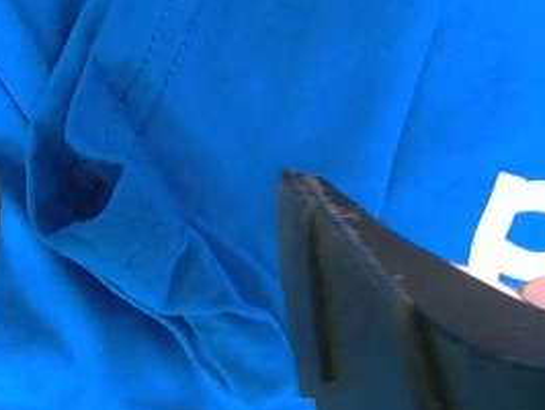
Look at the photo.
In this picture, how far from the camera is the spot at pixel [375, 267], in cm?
9.9 cm
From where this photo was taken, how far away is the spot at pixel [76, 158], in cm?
16.5 cm
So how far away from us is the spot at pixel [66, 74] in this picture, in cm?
16.2 cm
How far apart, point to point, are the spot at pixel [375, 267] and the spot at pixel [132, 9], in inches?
3.6 in
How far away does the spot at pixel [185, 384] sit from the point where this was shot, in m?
0.192 m
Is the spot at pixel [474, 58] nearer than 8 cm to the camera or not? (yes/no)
no
